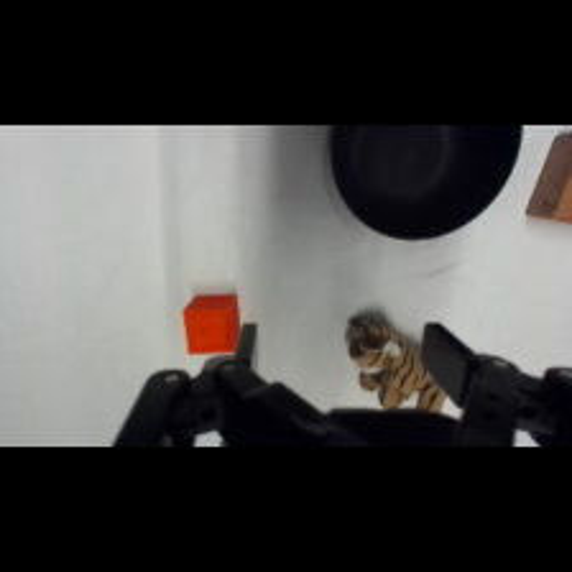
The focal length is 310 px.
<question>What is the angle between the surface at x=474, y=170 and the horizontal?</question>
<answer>61 degrees</answer>
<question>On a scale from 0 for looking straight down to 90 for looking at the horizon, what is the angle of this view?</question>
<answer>17 degrees</answer>
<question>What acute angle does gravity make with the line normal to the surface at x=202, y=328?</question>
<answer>4 degrees</answer>
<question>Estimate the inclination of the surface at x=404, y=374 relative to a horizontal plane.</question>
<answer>22 degrees</answer>
